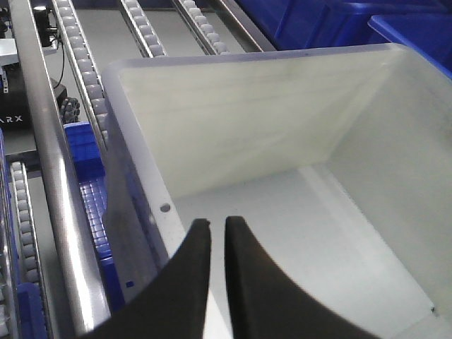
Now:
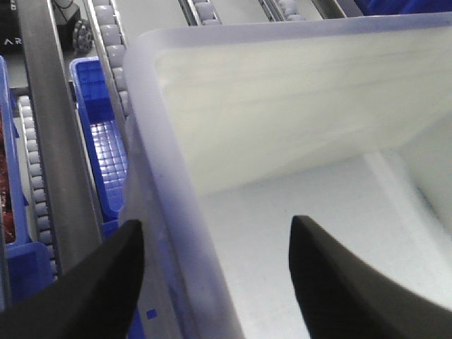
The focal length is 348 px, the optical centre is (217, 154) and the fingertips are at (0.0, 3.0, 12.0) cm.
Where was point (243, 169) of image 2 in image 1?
[198, 172]
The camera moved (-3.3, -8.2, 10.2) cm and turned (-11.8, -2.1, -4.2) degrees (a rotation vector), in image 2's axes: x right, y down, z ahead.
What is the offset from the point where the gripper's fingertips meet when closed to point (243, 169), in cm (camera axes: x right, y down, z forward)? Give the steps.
Same point in image 1: (198, 172)
Lens distortion: small
With the camera's turn undone = (198, 172) rotated by (11.8, 2.1, 4.2) degrees = (212, 99)
Parallax in y = 99 − 169 = -70 px
Pixels from centre = 99 − 154 = -55 px
Depth = (focal length × move down − pixels from centre × move ahead) / parallax = (348 × (-8.2) − (-55) × 10.2) / (-70) = (-2853.6 − (-561)) / (-70) = -2292.6 / (-70) = 32.8 cm
Right of the camera = (x − centre x) × depth / focal length = (243 − 217) × 32.8 / 348 = 2.5 cm
Down from the camera = (y − centre y) × depth / focal length = (169 − 154) × 32.8 / 348 = 1.4 cm
From the fingertips = (right, down, depth) − fingertips = (2.5, 1.4, 32.8) − (0.0, 3.0, 12.0) = (2.5, -1.6, 20.8) cm
Would closing now pinch that exact spot? no
